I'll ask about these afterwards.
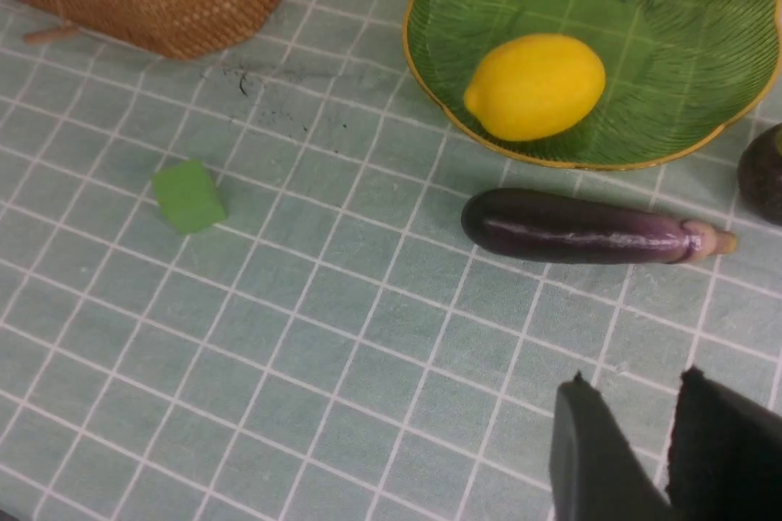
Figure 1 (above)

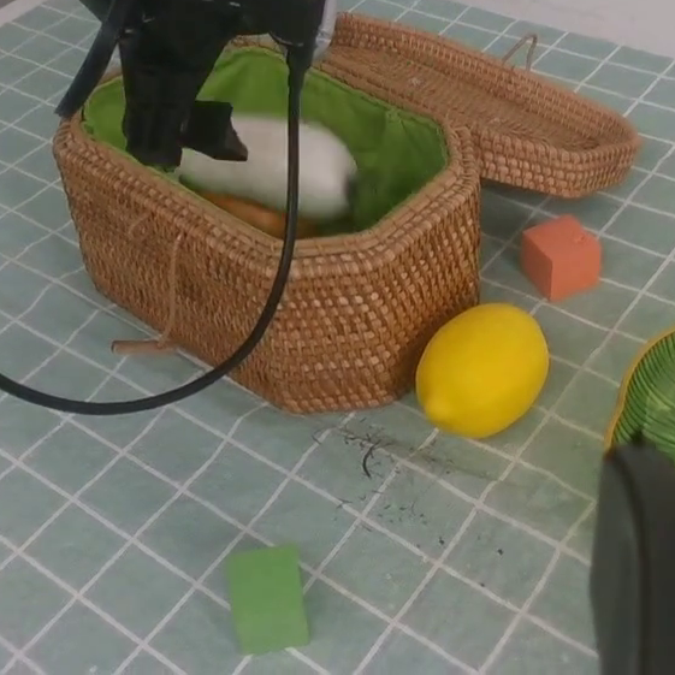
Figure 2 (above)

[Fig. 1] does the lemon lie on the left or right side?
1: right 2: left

1

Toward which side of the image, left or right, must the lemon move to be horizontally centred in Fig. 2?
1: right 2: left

2

